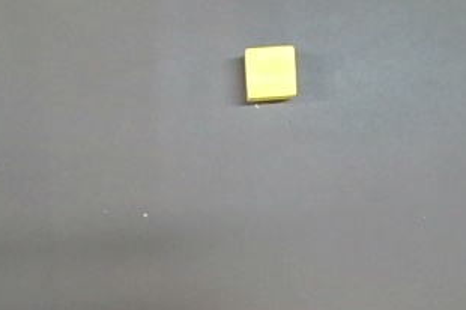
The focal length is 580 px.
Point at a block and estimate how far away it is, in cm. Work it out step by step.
Location: (269, 72)
Edges: (268, 45), (272, 102)
Apparent size = √((272 − 268)² + (102 − 45)²) = 57 px
Actual size ≈ 5.6 cm
Depth = focal length × actual size ÷ apparent size = 580 × 5.6 ÷ 57 = 57.0 cm
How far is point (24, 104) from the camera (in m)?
0.638
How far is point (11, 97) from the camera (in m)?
0.637
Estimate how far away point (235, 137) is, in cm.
64.1
